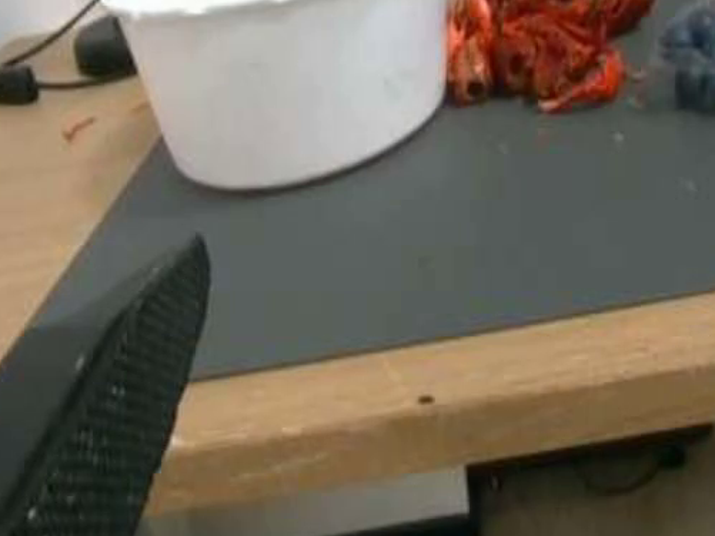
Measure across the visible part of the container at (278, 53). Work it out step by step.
Real size ≈ 17.8 cm
Opposite edges: (147, 91), (446, 5)
Apparent size = sqrt((446 - 147)^2 + (91 - 5)^2) = 311 px
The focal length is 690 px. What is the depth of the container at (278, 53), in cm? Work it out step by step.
Depth = focal length * real size / apparent size = 690 * 17.8 / 311 = 39.5 cm
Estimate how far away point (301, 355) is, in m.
0.286
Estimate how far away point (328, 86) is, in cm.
37.6
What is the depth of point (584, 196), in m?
0.346
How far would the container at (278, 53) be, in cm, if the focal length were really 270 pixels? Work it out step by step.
Depth = focal length * real size / apparent size = 270 * 17.8 / 311 = 15.5 cm
